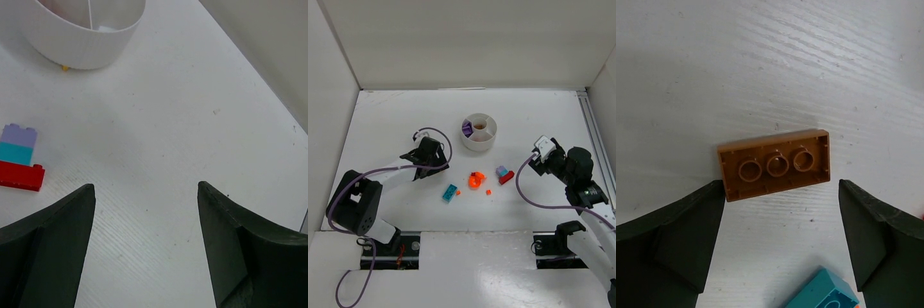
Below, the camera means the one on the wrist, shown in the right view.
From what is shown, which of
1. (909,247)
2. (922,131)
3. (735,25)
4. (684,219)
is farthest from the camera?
(922,131)

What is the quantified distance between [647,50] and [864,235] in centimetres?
12.9

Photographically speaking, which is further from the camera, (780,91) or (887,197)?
(887,197)

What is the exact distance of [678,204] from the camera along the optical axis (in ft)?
0.349

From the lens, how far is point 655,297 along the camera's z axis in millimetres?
81

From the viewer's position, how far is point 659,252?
8.2 centimetres

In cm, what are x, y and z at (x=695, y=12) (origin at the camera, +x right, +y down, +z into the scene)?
(-3.6, -6.8, 12.3)

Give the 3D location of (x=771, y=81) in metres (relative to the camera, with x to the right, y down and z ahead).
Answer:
(0.001, -0.040, 0.140)

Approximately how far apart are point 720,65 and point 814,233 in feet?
0.419

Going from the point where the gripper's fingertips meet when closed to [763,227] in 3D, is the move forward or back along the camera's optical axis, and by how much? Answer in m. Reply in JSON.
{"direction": "forward", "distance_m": 0.020}

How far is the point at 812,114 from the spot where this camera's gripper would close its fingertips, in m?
0.047

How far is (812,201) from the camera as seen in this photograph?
171mm

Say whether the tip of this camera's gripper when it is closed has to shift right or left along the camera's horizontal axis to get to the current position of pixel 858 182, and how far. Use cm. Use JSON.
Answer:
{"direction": "right", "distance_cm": 5.7}

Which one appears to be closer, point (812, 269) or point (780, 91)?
point (780, 91)

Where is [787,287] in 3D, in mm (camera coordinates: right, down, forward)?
(14, 103, 191)

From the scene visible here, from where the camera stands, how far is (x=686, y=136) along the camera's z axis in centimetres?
14.0

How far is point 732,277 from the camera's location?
6.95 inches

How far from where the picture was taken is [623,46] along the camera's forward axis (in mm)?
122

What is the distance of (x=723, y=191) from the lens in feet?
0.504

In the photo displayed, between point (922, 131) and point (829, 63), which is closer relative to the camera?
point (829, 63)

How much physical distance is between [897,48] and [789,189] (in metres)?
0.109

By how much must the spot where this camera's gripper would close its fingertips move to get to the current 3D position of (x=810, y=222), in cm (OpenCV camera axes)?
(2.2, 3.1, 2.7)

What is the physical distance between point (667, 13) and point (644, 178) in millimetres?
85

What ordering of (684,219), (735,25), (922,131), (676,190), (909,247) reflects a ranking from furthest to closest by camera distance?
(922,131) > (676,190) > (735,25) > (684,219) > (909,247)

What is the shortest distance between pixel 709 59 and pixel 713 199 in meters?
0.072

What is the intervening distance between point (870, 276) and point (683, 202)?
3.17 inches

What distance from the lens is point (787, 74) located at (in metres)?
0.141
